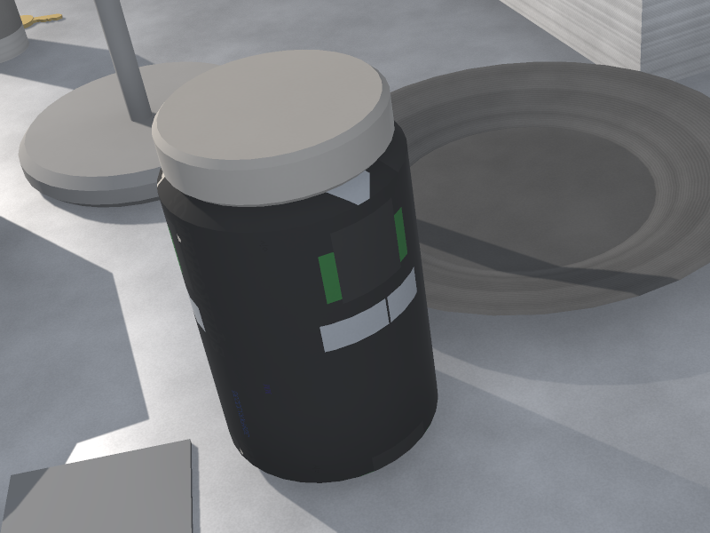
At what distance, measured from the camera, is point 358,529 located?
32.7 cm

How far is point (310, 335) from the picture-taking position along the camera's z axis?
299 mm

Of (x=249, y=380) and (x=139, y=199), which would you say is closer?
(x=249, y=380)

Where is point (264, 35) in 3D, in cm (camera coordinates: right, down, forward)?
(-5.8, -14.8, 65.4)

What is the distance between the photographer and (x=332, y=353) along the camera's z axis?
30.5 centimetres

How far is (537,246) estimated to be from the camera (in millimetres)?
428

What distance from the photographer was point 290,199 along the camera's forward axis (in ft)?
0.904

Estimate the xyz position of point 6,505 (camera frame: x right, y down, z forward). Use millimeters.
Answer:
(-120, 83, 354)

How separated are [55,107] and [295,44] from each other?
15.4 cm

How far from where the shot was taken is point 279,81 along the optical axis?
0.305 metres

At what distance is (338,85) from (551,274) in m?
0.147

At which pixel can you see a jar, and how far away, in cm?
[301,259], 28.4 cm

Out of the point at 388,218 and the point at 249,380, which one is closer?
the point at 388,218

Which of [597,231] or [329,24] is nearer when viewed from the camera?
[597,231]

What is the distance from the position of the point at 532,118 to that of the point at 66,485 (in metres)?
0.285

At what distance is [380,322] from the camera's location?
307 millimetres

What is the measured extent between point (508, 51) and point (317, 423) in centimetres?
33.3

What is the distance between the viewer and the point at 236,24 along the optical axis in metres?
0.675
